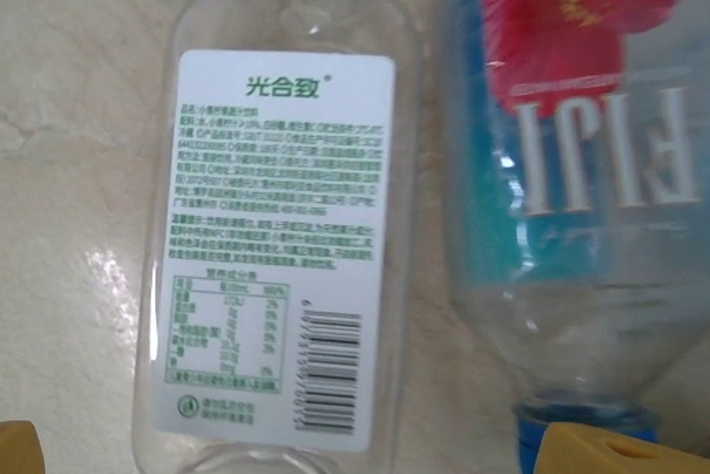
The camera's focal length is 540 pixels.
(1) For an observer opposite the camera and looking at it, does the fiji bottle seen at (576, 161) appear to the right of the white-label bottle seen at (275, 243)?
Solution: no
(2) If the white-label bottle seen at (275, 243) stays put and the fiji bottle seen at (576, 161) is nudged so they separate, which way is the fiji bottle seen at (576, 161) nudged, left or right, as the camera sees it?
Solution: right
